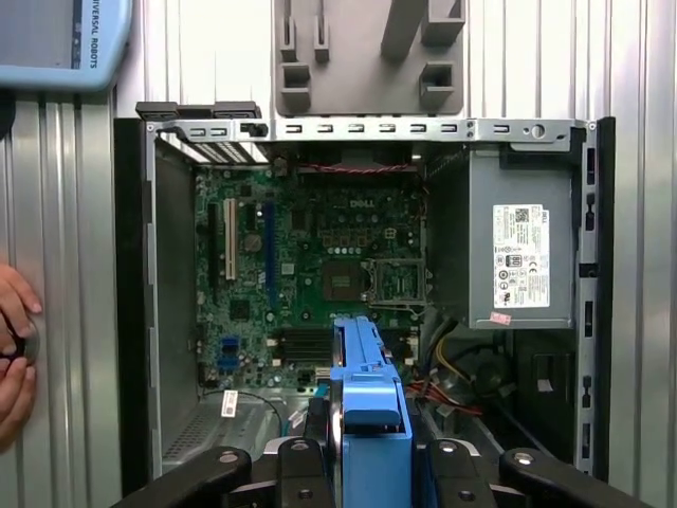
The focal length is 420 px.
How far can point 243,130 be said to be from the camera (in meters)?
0.29

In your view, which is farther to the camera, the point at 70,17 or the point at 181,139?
the point at 70,17

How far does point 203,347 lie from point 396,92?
13.80 inches

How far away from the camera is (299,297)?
454 millimetres

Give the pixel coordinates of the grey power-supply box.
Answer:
[524, 180]

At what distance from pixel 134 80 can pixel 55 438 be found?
420 mm

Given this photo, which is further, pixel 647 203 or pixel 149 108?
pixel 647 203

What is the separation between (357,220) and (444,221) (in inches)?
3.89

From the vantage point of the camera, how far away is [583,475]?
0.10 m

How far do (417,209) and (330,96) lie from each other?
0.16 m

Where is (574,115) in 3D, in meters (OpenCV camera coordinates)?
(0.268, -0.163, 0.469)

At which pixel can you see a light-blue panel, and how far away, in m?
[63,42], 0.429 m

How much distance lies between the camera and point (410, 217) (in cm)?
45.1

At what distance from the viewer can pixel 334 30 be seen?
1.493ft

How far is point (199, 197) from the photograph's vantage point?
0.45 metres

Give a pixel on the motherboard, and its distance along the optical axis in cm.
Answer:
[317, 254], 45.2 cm

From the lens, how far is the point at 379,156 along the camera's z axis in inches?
12.23

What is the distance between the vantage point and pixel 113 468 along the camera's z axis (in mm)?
480

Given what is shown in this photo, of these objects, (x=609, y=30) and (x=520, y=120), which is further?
(x=609, y=30)

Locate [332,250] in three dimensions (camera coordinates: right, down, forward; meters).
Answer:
(-0.006, -0.010, 0.449)
